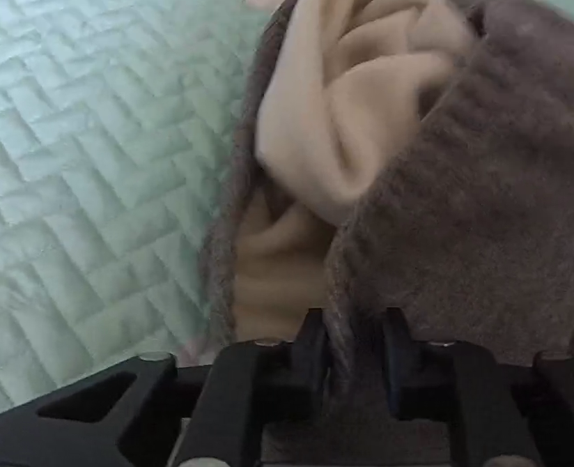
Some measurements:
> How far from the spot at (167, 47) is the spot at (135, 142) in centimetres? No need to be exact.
7 cm
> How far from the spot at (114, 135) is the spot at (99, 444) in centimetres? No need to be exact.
16 cm
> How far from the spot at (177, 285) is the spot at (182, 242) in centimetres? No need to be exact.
2 cm
